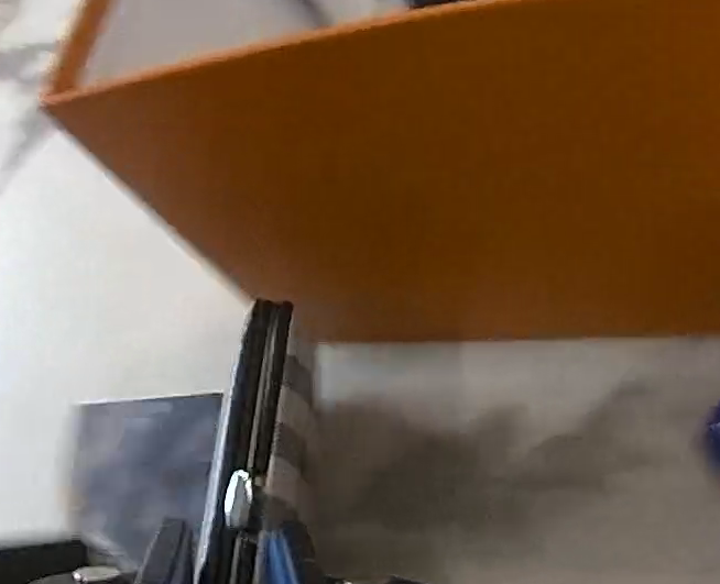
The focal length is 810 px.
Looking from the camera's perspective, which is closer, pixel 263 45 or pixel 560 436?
pixel 263 45

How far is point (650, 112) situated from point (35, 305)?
252 millimetres

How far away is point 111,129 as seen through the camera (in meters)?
0.163

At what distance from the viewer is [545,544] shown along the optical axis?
0.187m

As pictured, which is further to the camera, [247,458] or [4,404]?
[4,404]

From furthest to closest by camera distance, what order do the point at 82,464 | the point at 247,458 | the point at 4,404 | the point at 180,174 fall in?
the point at 4,404 → the point at 82,464 → the point at 180,174 → the point at 247,458

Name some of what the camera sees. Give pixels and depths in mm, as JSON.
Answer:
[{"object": "thin black flat case", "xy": [249, 443], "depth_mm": 133}, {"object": "white marble table", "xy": [524, 399], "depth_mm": 209}]

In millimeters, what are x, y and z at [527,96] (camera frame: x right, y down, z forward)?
(29, -33, 134)

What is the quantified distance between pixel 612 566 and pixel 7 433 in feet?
0.704

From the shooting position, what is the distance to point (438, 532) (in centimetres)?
20.1

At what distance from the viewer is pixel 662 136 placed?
136 mm

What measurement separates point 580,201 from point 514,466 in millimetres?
74

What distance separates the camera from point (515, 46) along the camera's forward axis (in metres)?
0.124

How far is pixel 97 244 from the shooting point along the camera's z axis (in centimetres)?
30.9

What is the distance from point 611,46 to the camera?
0.120 m

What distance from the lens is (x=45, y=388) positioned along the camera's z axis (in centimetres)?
28.3

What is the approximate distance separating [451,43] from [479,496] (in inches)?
4.61

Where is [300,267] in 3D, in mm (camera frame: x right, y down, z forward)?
(-15, -6, 204)
